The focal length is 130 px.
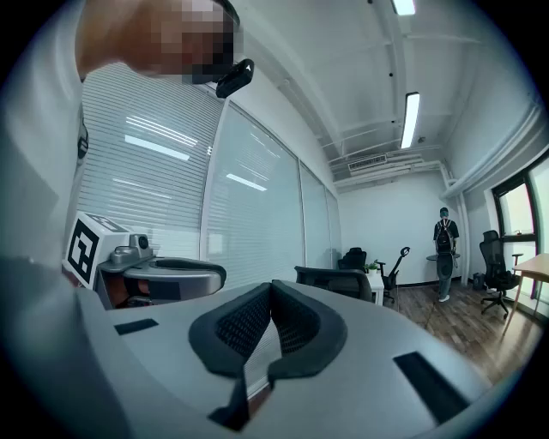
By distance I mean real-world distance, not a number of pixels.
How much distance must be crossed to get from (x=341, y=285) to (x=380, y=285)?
1250 millimetres

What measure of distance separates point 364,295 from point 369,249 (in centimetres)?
301.5

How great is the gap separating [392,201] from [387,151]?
117.7cm

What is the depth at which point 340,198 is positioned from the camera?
330.5 cm

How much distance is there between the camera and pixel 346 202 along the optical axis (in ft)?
10.476

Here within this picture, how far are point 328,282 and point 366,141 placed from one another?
3024 mm

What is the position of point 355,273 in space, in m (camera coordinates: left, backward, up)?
(-0.298, -0.410, -0.210)

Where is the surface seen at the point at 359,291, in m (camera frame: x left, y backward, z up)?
(-0.325, -0.402, -0.283)

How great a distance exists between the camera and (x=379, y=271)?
2.165 metres

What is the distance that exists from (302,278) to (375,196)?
334.1cm

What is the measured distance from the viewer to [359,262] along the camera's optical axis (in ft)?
8.012

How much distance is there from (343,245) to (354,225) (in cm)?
57.7

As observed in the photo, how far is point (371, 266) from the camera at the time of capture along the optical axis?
154.7 cm

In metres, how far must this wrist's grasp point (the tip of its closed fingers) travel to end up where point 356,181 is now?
3.499

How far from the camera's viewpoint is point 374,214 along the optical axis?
8.890ft

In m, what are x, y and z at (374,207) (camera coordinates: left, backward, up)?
(-2.460, -2.732, 0.225)

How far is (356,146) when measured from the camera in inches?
92.29

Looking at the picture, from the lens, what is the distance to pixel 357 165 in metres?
2.752

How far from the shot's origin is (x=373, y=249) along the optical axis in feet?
8.512
